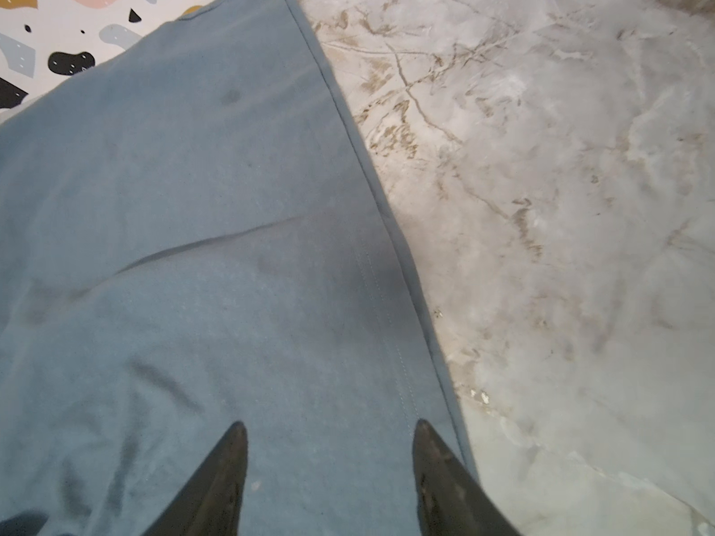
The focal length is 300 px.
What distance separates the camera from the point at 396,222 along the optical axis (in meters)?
0.194

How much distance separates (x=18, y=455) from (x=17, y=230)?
0.180 metres

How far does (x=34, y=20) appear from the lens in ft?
0.838

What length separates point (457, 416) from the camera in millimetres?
165

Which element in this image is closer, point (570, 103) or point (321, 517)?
point (321, 517)

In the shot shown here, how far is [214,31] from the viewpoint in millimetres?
264

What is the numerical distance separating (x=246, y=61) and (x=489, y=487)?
325 millimetres

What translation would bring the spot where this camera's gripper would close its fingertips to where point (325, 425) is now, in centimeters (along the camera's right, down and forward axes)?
(-1.0, 3.5, 7.8)

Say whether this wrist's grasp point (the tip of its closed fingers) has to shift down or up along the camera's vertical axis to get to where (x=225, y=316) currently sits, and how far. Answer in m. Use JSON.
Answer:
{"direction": "up", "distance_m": 0.019}

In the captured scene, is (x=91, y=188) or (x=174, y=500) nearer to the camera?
(x=174, y=500)

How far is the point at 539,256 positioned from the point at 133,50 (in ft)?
1.282

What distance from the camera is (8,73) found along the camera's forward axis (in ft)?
0.932

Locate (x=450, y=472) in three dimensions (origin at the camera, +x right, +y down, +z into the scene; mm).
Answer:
(22, 45, 74)

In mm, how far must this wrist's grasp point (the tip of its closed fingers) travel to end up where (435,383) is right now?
91

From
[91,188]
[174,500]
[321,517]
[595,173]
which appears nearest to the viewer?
[174,500]

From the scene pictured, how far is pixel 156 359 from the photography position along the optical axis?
19.7 centimetres

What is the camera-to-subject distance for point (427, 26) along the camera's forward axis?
0.743 feet

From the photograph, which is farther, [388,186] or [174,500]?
[388,186]

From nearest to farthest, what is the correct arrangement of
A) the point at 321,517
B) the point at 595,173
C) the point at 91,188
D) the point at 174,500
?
the point at 174,500
the point at 321,517
the point at 595,173
the point at 91,188

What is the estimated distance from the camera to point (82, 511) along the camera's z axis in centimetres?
17.9

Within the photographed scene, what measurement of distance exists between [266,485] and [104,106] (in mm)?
338

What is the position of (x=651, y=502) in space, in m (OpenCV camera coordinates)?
(0.129, 0.097, 0.147)

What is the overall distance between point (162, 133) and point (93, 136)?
0.080m

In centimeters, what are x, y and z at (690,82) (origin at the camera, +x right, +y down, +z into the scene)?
(18.6, -9.8, 18.7)

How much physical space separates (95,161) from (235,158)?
0.145m

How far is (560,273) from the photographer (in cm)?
17.4

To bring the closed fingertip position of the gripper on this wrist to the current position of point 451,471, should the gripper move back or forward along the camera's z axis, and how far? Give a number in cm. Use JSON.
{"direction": "back", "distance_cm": 2.0}
